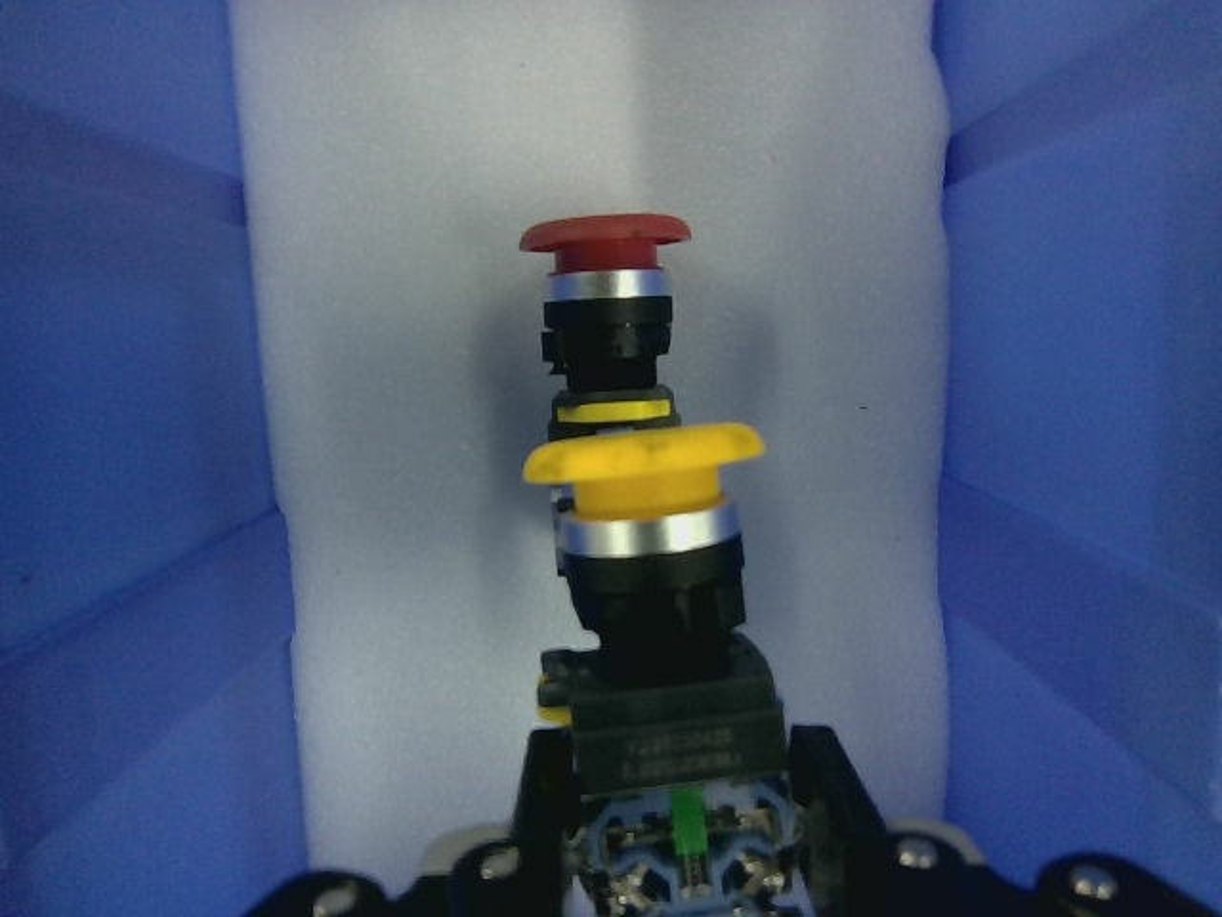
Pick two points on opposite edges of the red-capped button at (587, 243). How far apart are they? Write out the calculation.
Real span ≈ 3.8 cm
Edges: (520, 246), (686, 239)
Span in pixels = √((686 - 520)² + (246 - 239)²) = 166 px
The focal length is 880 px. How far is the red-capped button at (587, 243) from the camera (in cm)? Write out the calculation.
Distance = focal length × real span / span in pixels = 880 × 3.8 / 166 = 20.1 cm
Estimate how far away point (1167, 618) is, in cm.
14.7
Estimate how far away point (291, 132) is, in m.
0.226
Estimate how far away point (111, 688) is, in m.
0.163
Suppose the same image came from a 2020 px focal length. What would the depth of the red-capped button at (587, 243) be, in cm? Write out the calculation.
Distance = focal length × real span / span in pixels = 2020 × 3.8 / 166 = 46.2 cm
